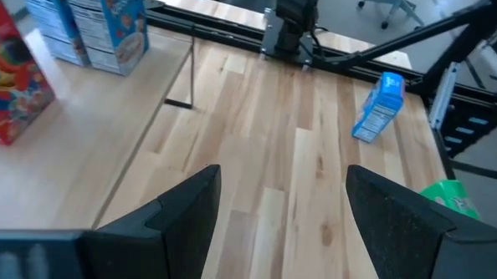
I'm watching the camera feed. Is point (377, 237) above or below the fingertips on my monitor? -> below
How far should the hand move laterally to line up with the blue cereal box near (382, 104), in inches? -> right by 8
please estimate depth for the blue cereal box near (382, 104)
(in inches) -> 19
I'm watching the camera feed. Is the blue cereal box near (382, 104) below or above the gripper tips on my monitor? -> above
